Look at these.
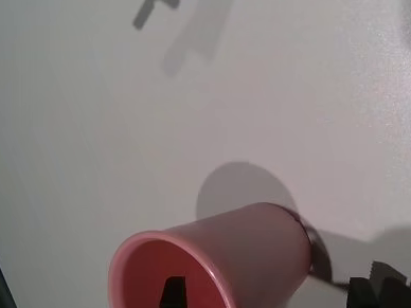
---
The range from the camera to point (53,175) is 0.342 meters.
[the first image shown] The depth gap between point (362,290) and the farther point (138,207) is 0.129 meters.
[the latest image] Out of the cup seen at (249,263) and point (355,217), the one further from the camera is point (355,217).
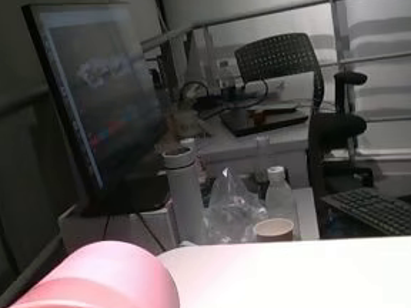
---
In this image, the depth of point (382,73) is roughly 3.070 meters.
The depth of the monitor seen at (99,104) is 1.102 meters.
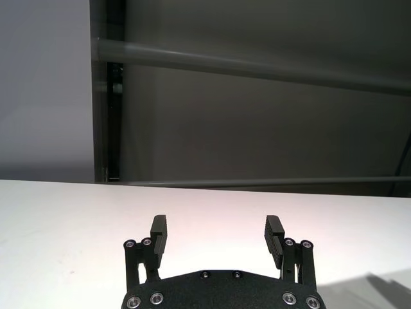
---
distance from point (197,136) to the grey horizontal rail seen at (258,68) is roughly 0.340 meters
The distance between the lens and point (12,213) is 0.344 meters.
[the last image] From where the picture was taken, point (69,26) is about 0.398 meters away.
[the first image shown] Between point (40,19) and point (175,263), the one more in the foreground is point (175,263).
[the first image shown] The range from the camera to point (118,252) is 0.175 meters.
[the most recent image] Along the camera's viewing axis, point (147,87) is 0.816 meters out.
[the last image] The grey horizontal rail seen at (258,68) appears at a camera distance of 0.652 meters.
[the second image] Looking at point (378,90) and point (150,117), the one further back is point (378,90).
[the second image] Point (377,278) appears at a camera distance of 0.629 meters.
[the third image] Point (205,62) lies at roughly 0.619 meters from the camera.
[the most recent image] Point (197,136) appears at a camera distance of 0.905 meters.
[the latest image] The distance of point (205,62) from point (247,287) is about 0.585 meters.
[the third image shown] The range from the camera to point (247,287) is 0.106 meters.
